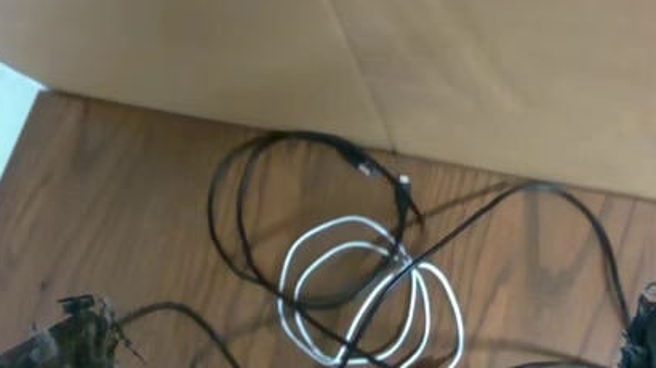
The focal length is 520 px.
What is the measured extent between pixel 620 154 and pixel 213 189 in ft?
1.154

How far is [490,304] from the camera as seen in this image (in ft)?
1.368

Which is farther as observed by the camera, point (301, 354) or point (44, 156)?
point (44, 156)

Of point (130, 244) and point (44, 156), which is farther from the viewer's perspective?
point (44, 156)

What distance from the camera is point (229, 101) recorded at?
452 millimetres

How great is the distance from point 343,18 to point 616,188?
0.907ft

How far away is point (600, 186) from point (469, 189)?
10.5 cm

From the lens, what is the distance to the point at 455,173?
0.453m

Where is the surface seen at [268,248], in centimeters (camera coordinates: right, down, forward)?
(-5.4, 5.8, 47.8)

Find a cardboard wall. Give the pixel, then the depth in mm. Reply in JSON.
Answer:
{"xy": [572, 26], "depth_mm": 217}

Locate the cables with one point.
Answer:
(360,301)

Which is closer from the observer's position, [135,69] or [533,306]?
[533,306]

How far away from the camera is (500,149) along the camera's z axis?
388 millimetres

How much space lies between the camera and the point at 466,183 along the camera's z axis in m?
0.449

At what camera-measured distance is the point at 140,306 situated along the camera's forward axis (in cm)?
49.5

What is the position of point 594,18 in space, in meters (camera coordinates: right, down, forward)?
(0.111, -0.069, 0.207)

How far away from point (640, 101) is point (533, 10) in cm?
9.6

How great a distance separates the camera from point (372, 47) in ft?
0.936

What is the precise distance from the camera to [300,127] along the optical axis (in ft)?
1.553
